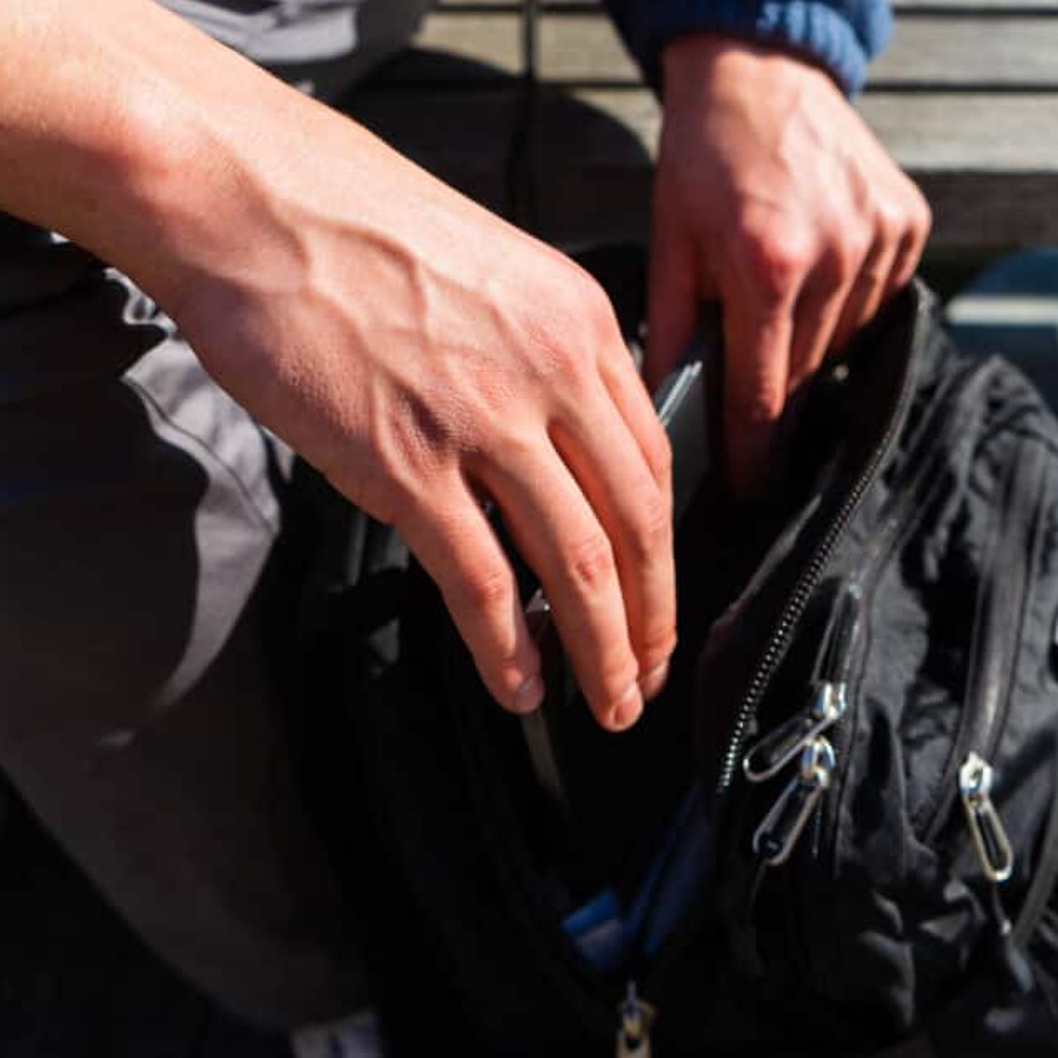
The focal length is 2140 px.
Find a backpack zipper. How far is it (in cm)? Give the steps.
Pixel: (818, 559)
Opposite edges: (716, 795), (928, 302)
Span in the image = √((928 − 716)² + (795 − 302)²) = 537 px
True span ≈ 19.3 cm
Distance = focal length × true span / span in the image = 2140 × 19.3 / 537 = 76.9 cm
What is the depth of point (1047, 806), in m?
0.862
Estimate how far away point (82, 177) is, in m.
0.690
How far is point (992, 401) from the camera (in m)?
0.971
